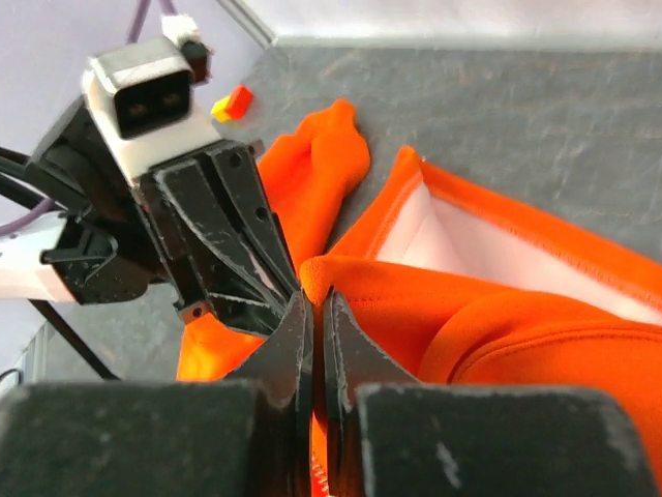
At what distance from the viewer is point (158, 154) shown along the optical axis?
24.3cm

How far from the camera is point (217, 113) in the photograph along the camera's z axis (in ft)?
2.492

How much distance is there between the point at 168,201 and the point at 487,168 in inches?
9.16

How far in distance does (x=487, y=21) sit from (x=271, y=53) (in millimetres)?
475

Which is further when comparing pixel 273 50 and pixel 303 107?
pixel 273 50

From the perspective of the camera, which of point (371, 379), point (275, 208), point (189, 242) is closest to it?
point (371, 379)

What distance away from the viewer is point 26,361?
0.843m

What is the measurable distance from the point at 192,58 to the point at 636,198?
255 millimetres

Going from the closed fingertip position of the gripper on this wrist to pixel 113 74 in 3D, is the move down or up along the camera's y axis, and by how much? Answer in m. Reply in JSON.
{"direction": "up", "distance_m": 0.097}

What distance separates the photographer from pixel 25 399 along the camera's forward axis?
0.034m

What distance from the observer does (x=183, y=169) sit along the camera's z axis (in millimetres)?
230

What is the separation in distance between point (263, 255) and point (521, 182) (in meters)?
0.192

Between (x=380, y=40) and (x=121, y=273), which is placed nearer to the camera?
(x=121, y=273)

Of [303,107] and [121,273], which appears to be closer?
[121,273]

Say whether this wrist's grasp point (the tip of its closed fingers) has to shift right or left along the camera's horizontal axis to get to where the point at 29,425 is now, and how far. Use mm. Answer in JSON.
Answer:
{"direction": "left", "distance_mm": 19}

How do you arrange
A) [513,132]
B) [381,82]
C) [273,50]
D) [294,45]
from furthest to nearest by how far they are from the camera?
[273,50]
[294,45]
[381,82]
[513,132]

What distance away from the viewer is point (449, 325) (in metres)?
0.163

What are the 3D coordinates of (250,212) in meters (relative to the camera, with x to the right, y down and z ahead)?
(-0.044, -0.019, 0.243)

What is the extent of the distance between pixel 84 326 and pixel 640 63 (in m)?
0.797

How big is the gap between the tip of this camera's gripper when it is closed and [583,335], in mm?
100

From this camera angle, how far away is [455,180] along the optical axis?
339 millimetres

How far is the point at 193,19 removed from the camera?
2.696 ft

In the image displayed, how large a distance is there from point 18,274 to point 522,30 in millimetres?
465

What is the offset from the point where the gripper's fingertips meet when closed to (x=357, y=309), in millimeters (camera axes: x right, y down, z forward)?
(12, 3, 2)

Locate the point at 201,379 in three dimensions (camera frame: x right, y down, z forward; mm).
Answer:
(-112, 113, 384)

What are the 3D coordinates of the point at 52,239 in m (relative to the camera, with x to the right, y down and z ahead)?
(-0.217, -0.007, 0.342)

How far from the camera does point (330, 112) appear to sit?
0.480 metres
